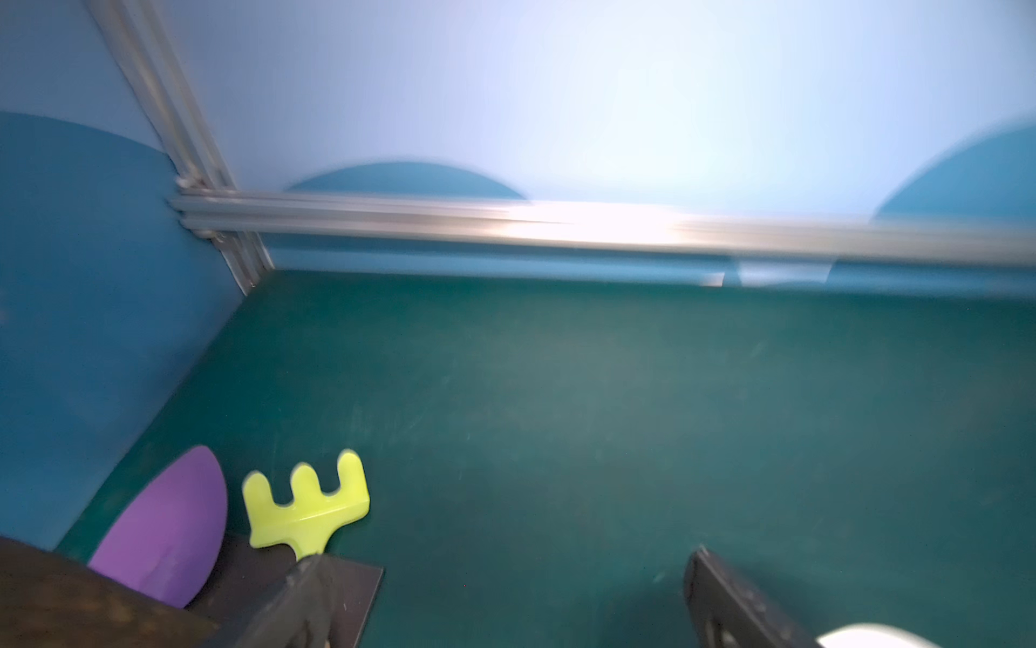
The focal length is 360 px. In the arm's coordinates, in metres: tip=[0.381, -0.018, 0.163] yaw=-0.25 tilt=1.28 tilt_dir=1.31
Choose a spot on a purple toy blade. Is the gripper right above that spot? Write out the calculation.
Purple toy blade: pixel (168, 527)
Where the gripper would land: below the image
Gap right in the image ≈ -0.211 m
Gap up in the image ≈ 0.054 m
Image right, in the arm's axes = (cos(yaw), sin(yaw)) = (cos(-0.25), sin(-0.25)) = (0.969, -0.247)
Image up, in the arm's axes = (-sin(yaw), cos(yaw)) = (0.247, 0.969)
Move = gap right × image right + gap up × image up = -0.211 × (0.969, -0.247) + 0.054 × (0.247, 0.969) = (-0.191, 0.104) m
New position = tip + move = (0.381, -0.018) + (-0.191, 0.104) = (0.190, 0.086) m
Length of the move = √((-0.191)² + 0.104²) = 0.217 m
Lined up (within 0.02 m)? 0.217 ≥ 0.02, so no
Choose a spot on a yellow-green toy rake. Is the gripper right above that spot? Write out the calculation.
Yellow-green toy rake: pixel (306, 506)
Where the gripper would land: below the image
Gap right in the image ≈ -0.125 m
Gap up in the image ≈ 0.064 m
Image right, in the arm's axes = (cos(yaw), sin(yaw)) = (cos(-0.25), sin(-0.25)) = (0.969, -0.247)
Image up, in the arm's axes = (-sin(yaw), cos(yaw)) = (0.247, 0.969)
Move = gap right × image right + gap up × image up = -0.125 × (0.969, -0.247) + 0.064 × (0.247, 0.969) = (-0.105, 0.093) m
New position = tip + move = (0.381, -0.018) + (-0.105, 0.093) = (0.276, 0.075) m
Length of the move = √((-0.105)² + 0.093²) = 0.140 m
Lined up (within 0.02 m)? 0.140 ≥ 0.02, so no
